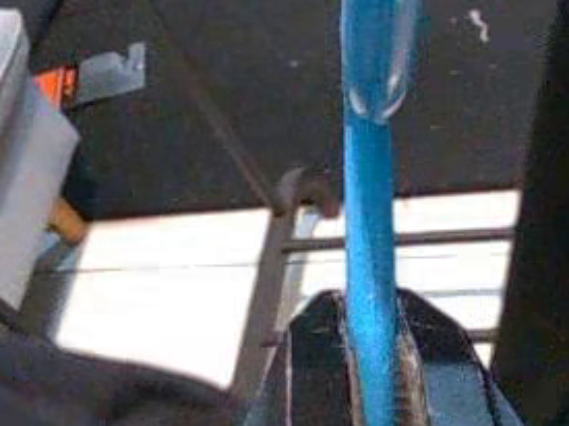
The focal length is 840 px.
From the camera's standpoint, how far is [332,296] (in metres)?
0.098

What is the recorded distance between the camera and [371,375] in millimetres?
92

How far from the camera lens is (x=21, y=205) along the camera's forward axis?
0.951 metres

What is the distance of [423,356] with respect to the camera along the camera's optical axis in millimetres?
86

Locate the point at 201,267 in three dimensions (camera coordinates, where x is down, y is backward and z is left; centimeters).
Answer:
(7.2, -110.7, 11.0)

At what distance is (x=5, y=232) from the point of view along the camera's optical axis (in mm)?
919

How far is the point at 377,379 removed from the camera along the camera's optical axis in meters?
0.092

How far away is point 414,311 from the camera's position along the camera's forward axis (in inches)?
3.70

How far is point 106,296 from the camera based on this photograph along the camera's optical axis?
113.0cm

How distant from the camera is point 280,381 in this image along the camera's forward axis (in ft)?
0.278
